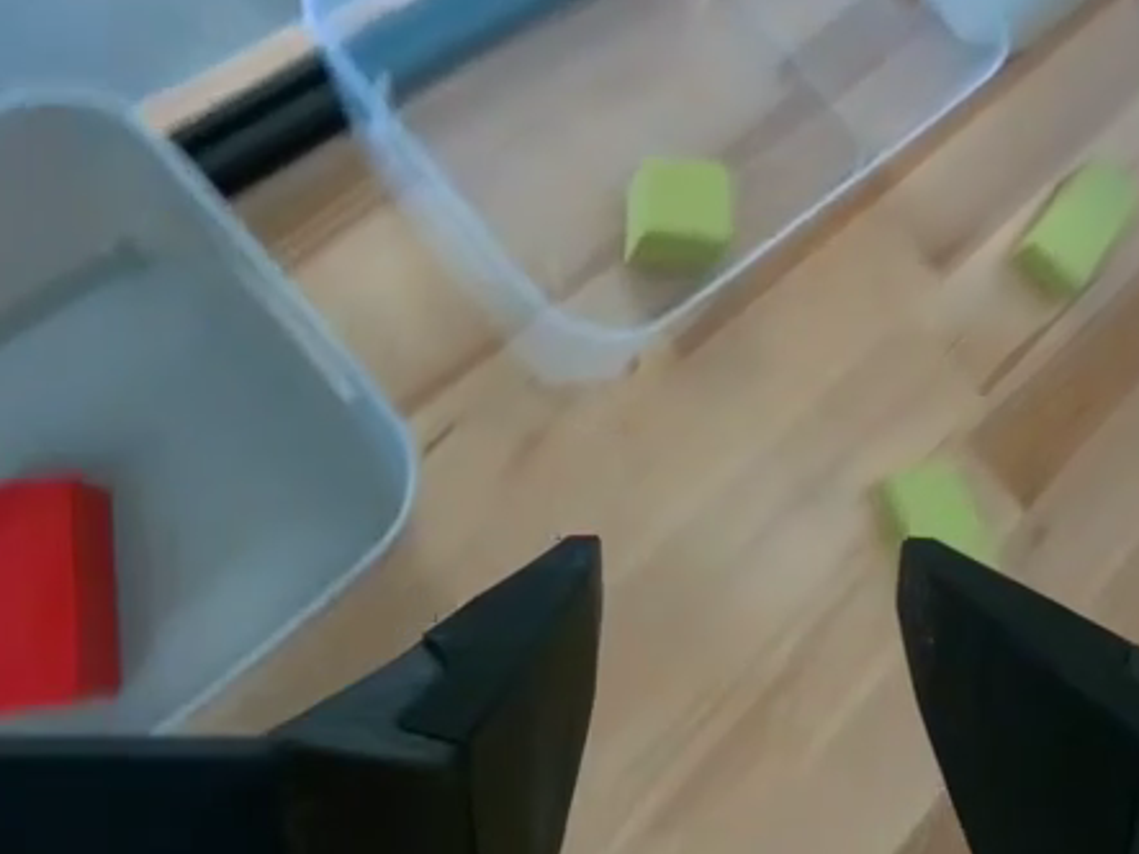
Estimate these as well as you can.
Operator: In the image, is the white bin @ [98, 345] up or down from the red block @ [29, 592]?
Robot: Up
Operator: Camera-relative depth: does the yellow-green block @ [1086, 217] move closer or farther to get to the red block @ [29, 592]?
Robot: Closer
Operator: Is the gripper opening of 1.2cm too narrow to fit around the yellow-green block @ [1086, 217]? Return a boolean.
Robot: True
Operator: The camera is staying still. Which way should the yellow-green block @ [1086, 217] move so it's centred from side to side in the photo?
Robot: Left
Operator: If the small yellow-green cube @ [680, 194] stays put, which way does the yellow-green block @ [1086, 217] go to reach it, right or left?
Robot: Left
